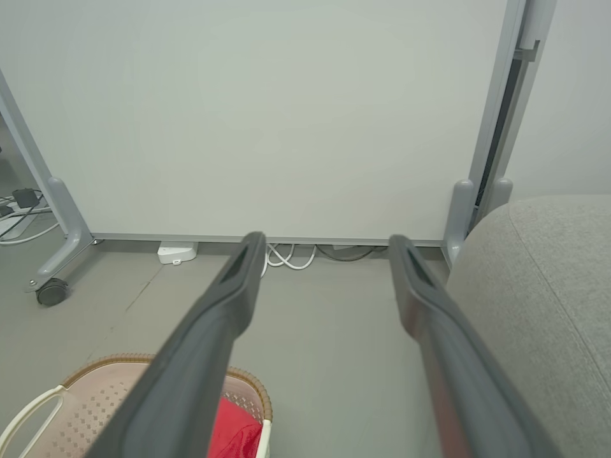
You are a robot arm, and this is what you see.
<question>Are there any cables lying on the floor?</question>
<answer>Yes, there are cables lying on the floor.</answer>
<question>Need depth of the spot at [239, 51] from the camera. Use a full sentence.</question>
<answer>Relative to the camera, the spot at [239, 51] sits at a depth of 55.3 cm.</answer>
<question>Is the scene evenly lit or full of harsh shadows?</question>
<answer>Evenly lit</answer>
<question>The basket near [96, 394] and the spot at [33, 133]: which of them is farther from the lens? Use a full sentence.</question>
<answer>In this photo, of the basket near [96, 394] and the spot at [33, 133], the more distant one is the spot at [33, 133].</answer>
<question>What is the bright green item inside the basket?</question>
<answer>The item in the basket is red, not green.</answer>
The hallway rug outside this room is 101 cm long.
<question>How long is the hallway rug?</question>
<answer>101 cm</answer>
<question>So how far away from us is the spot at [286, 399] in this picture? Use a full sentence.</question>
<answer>In camera coordinates, the spot at [286, 399] has a depth of 53.4 cm.</answer>
